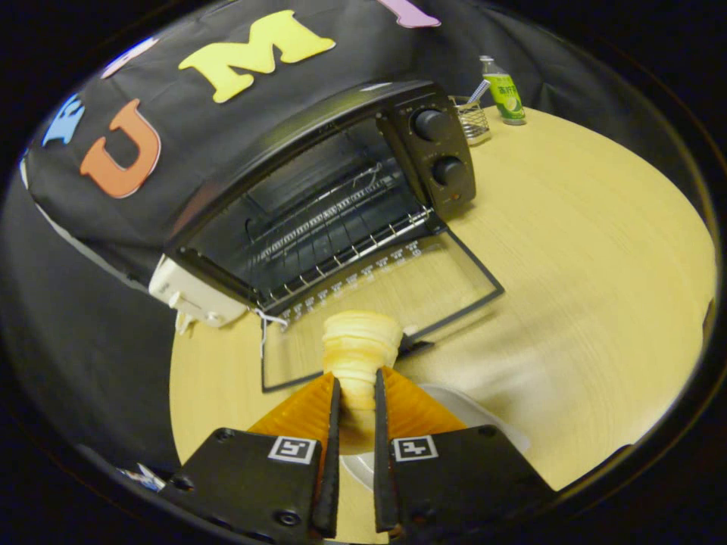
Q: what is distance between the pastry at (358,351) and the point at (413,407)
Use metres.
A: approx 0.058 m
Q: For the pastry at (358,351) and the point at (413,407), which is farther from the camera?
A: Probably the pastry at (358,351).
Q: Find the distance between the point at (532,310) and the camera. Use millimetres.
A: It's about 185 mm away.
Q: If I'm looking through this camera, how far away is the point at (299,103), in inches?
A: It's 17.5 in away.
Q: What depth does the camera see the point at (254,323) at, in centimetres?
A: Looks like 34.2 cm.
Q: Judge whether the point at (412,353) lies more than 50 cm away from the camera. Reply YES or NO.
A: NO.
